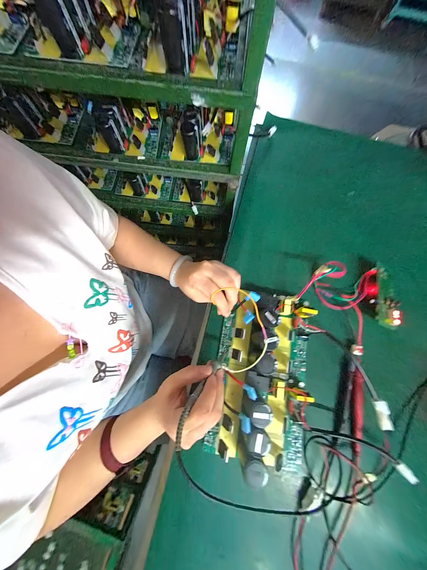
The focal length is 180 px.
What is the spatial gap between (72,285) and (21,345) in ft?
0.250

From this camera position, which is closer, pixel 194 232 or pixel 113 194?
pixel 113 194

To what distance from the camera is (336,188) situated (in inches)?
14.85

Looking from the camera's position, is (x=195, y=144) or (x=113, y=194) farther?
(x=113, y=194)

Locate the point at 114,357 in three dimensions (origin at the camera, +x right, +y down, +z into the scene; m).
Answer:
(-0.156, 0.115, 0.283)

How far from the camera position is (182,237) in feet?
1.920

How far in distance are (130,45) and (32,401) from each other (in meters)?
0.468

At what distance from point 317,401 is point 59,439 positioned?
13.54 inches

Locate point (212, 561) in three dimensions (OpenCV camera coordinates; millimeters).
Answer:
(-2, 660, 431)

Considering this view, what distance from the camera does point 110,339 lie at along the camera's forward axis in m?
0.271

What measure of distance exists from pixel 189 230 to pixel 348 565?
681mm

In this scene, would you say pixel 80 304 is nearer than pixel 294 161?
Yes

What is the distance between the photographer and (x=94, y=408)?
0.813 feet

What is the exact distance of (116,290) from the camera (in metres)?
0.278

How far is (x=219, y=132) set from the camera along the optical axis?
35.5 cm

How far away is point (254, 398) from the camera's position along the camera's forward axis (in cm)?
23.1

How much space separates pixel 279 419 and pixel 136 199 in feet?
1.790

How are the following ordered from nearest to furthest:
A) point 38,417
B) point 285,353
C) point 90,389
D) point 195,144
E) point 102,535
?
point 38,417 < point 90,389 < point 285,353 < point 195,144 < point 102,535

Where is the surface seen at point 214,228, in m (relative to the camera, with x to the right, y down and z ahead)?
(0.003, -0.178, 0.571)

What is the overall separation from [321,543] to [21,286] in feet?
1.538

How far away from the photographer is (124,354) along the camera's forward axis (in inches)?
11.70

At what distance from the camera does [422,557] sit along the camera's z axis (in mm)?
236

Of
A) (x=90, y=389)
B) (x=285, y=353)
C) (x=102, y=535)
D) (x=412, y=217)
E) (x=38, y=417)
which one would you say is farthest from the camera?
(x=102, y=535)
